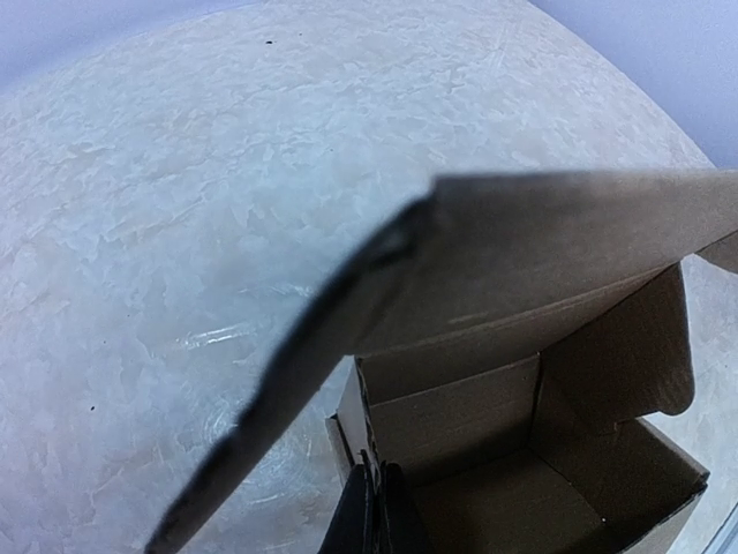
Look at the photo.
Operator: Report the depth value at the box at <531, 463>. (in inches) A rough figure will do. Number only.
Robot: 8
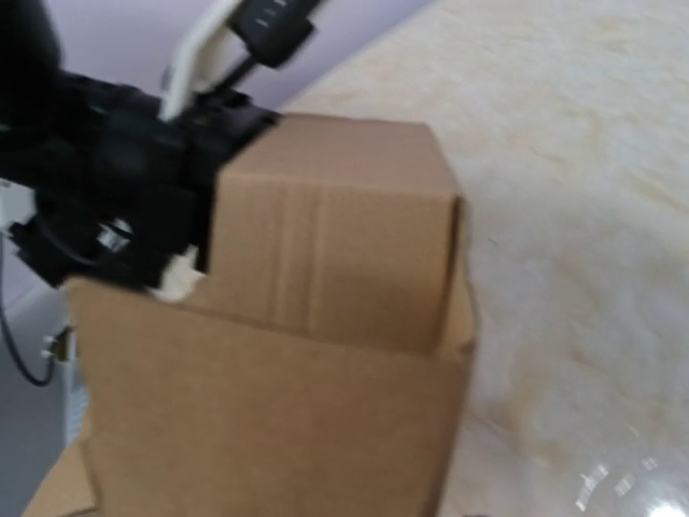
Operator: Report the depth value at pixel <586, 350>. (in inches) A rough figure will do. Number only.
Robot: 12
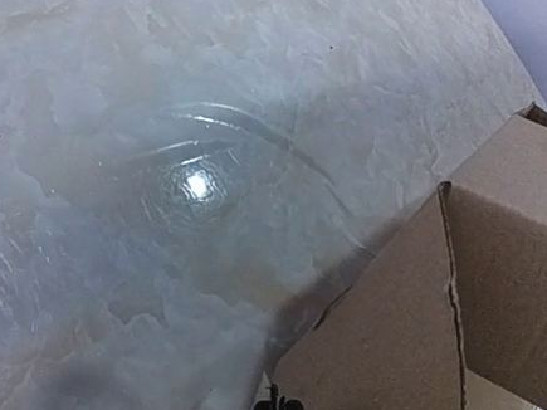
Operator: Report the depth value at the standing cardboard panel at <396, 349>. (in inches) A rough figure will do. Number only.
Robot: 4
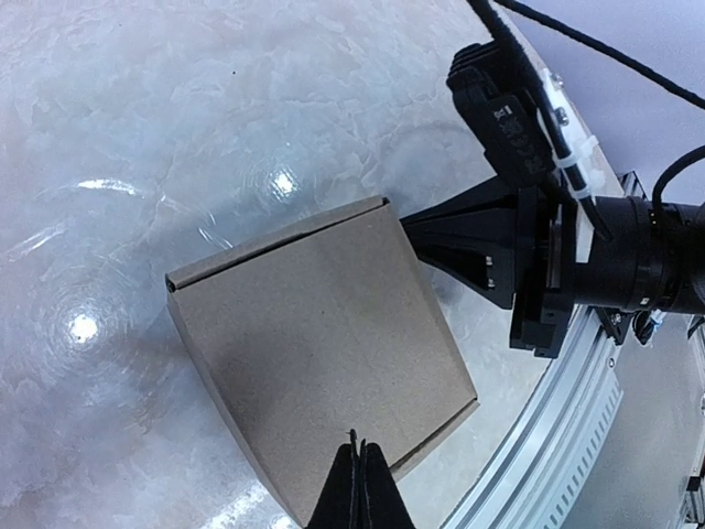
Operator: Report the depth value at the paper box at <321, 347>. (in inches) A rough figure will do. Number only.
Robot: 6
